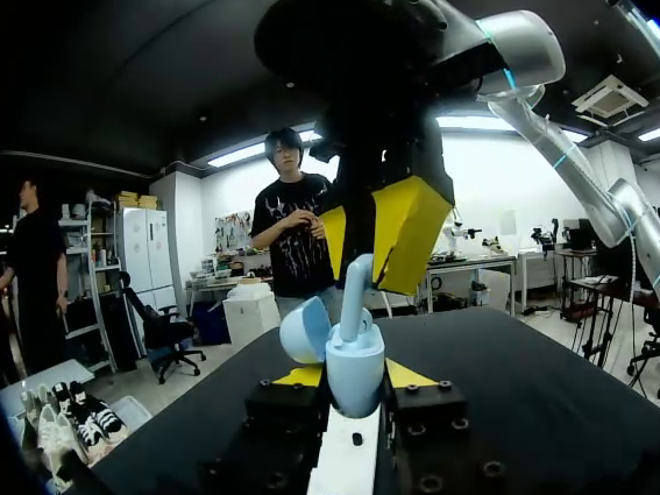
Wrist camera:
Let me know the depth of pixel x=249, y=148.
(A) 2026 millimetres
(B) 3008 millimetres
B
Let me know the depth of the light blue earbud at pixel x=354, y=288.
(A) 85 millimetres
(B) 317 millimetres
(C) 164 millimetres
A
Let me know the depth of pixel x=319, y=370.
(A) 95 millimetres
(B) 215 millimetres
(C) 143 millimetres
A
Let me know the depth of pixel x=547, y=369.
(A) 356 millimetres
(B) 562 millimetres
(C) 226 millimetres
C
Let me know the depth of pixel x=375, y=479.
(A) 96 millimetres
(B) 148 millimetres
B
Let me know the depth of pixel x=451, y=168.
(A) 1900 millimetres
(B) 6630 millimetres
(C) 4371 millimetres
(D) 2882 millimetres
D
